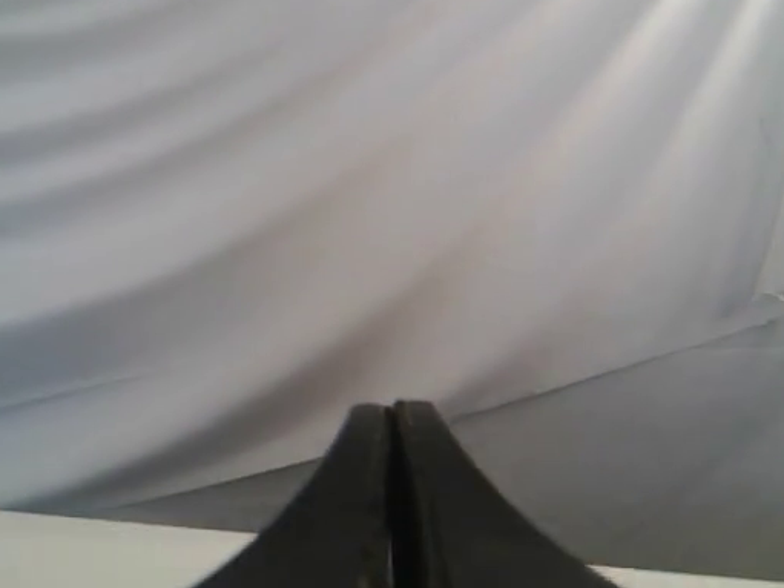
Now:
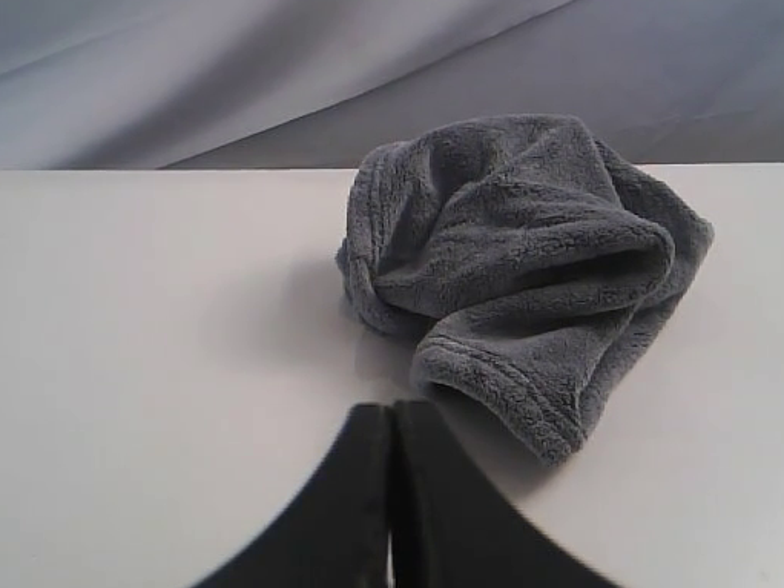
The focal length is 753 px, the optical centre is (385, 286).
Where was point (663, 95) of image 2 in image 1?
[650, 478]
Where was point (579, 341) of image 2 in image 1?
out of view
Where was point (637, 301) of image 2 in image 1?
out of view
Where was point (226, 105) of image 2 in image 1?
[241, 442]
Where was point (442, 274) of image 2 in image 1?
out of view
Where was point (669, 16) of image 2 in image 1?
[652, 408]
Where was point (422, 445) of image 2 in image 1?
on the gripper
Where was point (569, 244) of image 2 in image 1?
out of view
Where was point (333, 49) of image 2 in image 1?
[347, 404]
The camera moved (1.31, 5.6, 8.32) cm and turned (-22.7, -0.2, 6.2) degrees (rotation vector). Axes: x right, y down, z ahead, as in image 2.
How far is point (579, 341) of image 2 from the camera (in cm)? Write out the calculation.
Match in image 1: out of view, so can't triangulate
Depth ≈ 38.2 cm
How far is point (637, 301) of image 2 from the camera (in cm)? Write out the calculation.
Match in image 1: out of view, so can't triangulate
Depth ≈ 39.5 cm
